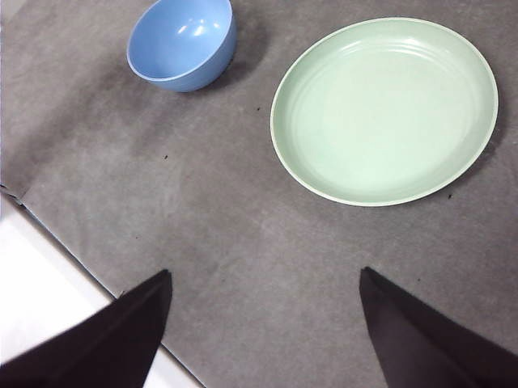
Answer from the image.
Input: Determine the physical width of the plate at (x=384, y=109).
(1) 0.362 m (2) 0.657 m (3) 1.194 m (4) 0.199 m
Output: (4)
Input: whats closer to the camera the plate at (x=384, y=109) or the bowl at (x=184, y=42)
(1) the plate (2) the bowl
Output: (1)
